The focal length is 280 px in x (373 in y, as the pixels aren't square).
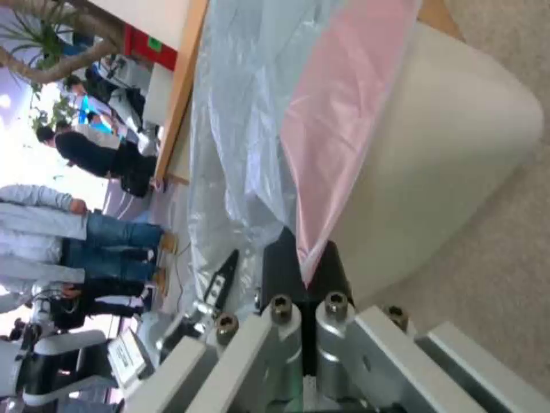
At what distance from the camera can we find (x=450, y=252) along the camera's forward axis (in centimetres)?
45.6

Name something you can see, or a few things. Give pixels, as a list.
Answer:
- pink-red rim band (337, 126)

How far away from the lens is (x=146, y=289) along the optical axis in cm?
235.6
